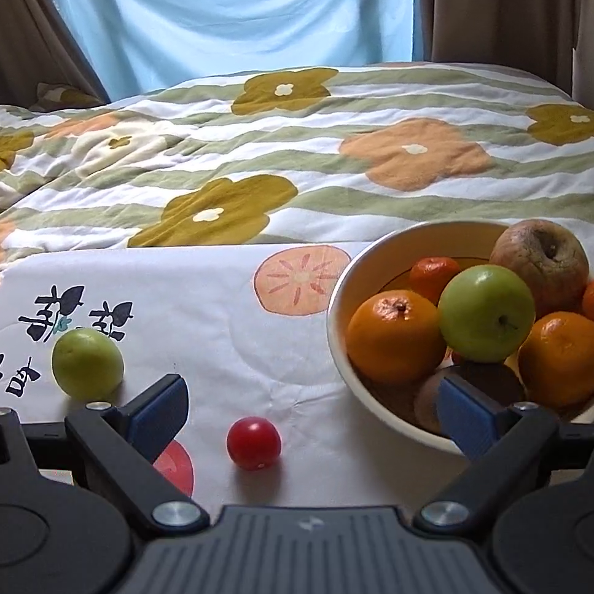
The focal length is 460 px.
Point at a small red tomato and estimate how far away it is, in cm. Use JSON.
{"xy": [253, 439], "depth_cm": 24.1}
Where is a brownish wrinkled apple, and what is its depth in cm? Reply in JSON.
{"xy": [540, 251], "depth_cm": 26.2}
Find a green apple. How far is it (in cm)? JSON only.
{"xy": [485, 306], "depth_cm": 22.1}
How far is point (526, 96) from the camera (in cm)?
100.3
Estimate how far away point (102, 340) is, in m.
0.292
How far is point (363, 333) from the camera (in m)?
0.260
